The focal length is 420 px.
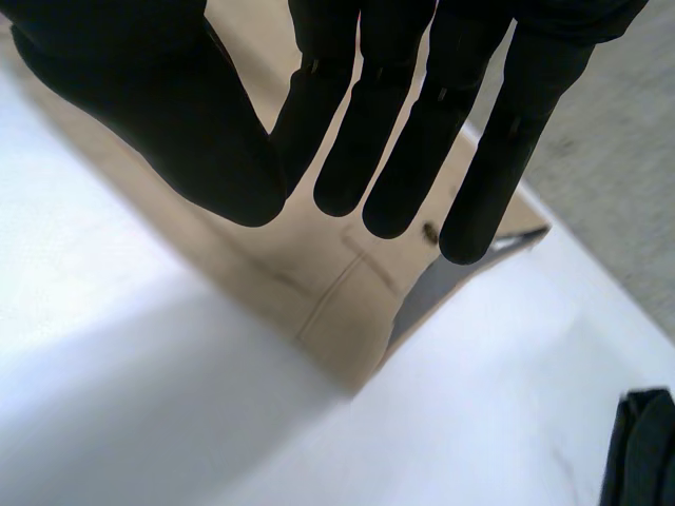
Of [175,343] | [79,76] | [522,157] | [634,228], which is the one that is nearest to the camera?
[79,76]

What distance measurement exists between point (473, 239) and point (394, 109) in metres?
0.05

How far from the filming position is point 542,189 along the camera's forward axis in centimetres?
57.4

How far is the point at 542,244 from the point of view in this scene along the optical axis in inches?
18.31

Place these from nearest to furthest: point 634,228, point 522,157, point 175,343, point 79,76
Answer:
point 79,76
point 522,157
point 175,343
point 634,228

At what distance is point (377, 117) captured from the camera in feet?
0.43

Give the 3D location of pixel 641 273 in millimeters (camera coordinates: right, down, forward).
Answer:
(399, 31, 533)

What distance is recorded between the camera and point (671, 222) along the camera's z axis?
504mm

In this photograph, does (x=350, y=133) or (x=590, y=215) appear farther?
(x=590, y=215)

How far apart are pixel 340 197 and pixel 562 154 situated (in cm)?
52.6

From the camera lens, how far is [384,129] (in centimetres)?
13.4

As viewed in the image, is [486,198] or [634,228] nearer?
[486,198]

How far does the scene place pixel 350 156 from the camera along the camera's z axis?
0.13 metres

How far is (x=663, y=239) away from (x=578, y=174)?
12.8cm

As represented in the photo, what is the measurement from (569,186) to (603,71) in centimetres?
14.3

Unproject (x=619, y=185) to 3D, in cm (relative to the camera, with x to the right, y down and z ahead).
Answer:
(36.3, -8.2, 52.3)

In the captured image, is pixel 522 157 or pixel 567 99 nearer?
pixel 522 157

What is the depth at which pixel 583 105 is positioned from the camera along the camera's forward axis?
52.1 cm

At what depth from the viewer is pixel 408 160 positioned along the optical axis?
12.9 cm

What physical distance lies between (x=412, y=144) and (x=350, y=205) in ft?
0.09

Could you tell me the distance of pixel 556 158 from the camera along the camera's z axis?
1.821 feet

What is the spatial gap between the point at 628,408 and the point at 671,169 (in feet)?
1.04

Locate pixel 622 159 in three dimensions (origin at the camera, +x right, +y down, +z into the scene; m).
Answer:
(0.361, -0.112, 0.514)
